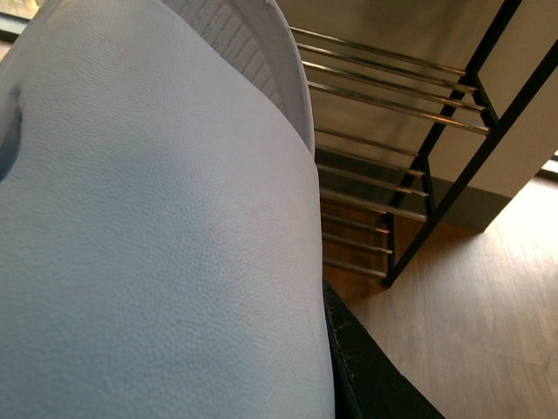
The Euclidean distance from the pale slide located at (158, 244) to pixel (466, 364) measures 27.6 inches.
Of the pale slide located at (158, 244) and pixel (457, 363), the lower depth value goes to the pale slide located at (158, 244).
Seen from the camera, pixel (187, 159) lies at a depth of 2.4 inches.
